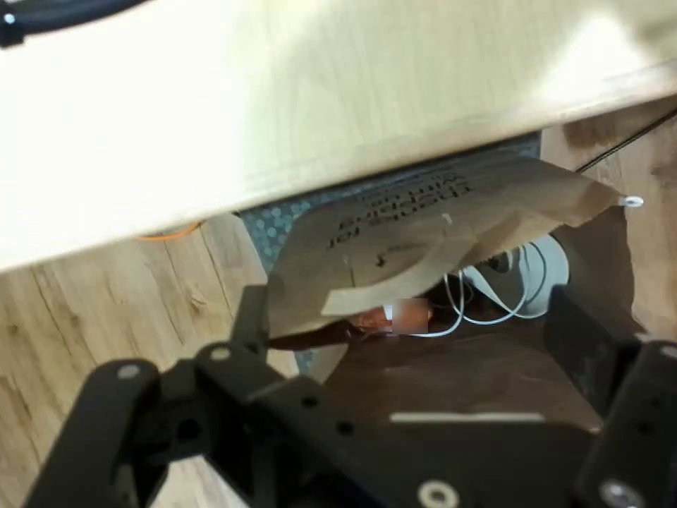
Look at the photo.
What is the Euclidean distance between the bag at [395, 226] and point [635, 307]? A rough figure will do. Answer: They're about 103 cm apart.
What is the Euclidean distance between point [508, 398] and point [465, 188]? A rough figure will do. Answer: They're about 22 cm apart.
What is the Euclidean distance between point [295, 96] and point [665, 89]? A rough figure will do. Answer: They're about 28 cm apart.
